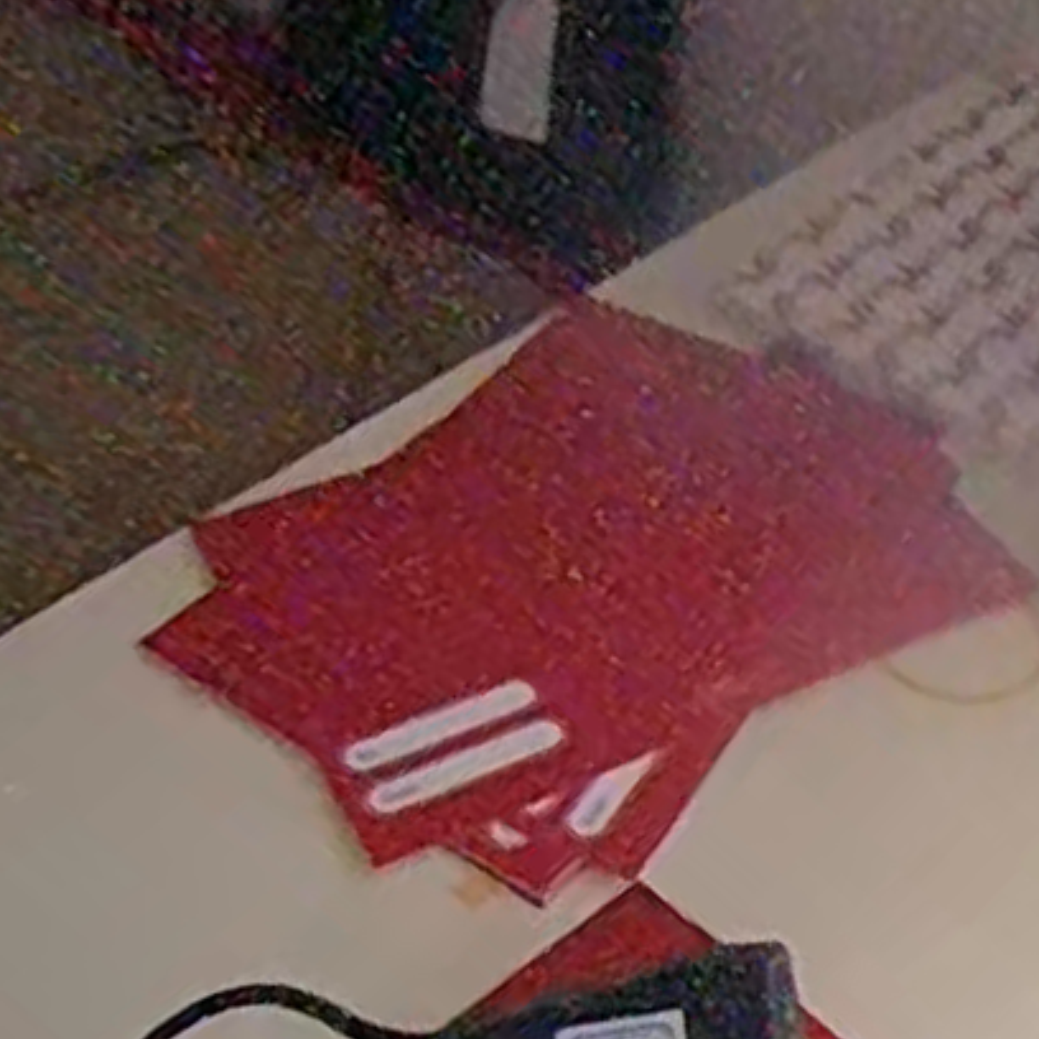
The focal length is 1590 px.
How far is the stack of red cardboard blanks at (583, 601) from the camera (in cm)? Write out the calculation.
Edges: (356, 839), (928, 431)
Physical span ≈ 25.1 cm
Apparent span = sqrt((928 - 356)^2 + (839 - 431)^2) = 703 px
Depth = focal length * physical span / apparent span = 1590 * 25.1 / 703 = 56.8 cm
